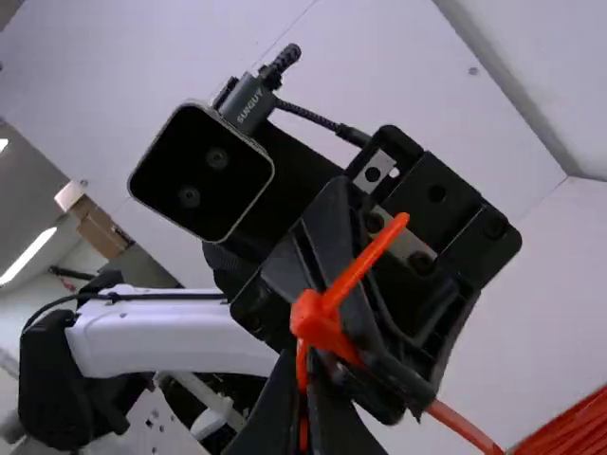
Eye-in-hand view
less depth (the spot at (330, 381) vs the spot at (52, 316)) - The spot at (330, 381)
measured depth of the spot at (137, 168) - 13.3 cm
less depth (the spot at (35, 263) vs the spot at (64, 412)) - The spot at (64, 412)
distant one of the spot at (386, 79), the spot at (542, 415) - The spot at (386, 79)
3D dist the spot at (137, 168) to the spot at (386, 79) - 69.3 cm
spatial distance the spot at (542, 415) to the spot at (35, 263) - 502.0 cm
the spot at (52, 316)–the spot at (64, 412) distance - 7.8 cm
